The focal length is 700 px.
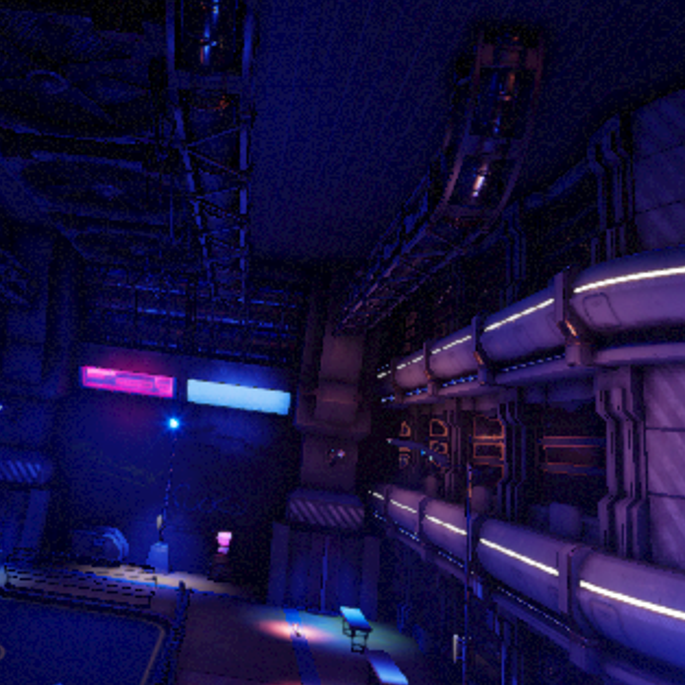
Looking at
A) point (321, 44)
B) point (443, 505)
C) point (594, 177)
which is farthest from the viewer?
point (443, 505)

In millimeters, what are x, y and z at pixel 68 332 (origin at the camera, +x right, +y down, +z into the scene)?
(-11635, -448, 28338)

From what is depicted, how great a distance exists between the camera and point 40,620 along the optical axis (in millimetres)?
21169

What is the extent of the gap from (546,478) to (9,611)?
15958mm

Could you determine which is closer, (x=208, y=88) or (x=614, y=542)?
(x=208, y=88)

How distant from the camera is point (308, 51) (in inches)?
484

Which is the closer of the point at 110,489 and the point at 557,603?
the point at 557,603

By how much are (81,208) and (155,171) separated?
4989 millimetres

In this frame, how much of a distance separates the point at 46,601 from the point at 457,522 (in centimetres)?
1353

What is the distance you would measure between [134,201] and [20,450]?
14.1 metres

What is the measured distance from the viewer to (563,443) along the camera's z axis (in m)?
16.3

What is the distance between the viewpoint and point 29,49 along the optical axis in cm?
1119

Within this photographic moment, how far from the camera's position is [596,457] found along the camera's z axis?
15.1 meters

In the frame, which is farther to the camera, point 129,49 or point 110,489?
point 110,489

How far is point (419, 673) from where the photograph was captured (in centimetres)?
2253

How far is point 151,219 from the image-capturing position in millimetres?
19761

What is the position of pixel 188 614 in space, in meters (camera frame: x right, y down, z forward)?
(-5.28, 8.66, 24.24)

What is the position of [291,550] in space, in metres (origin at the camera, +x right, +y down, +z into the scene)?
(-2.22, 7.53, 28.04)

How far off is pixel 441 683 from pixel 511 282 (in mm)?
11269

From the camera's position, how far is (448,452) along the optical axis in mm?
23380

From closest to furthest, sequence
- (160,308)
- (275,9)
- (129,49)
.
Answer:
(129,49), (275,9), (160,308)

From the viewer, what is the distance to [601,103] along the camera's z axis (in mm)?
13915

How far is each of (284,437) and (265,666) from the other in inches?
498
